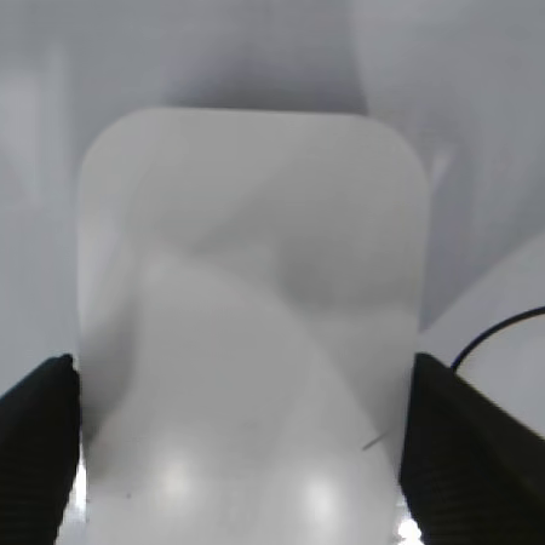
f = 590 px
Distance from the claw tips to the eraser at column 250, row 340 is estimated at 1.5cm.
